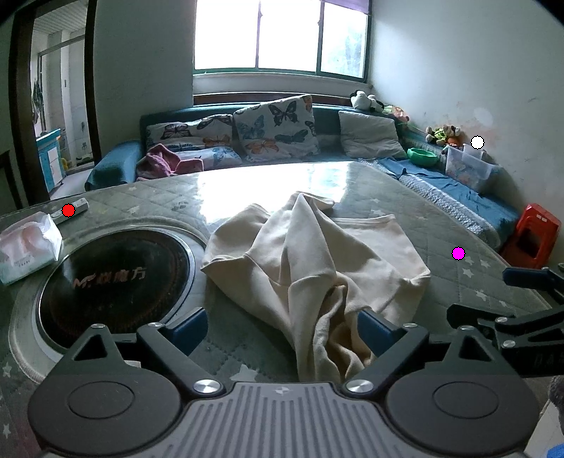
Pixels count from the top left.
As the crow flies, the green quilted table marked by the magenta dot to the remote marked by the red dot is 67.4 cm.
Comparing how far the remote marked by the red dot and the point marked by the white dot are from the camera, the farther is the point marked by the white dot.
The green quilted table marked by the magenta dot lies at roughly 33.8 cm from the camera.
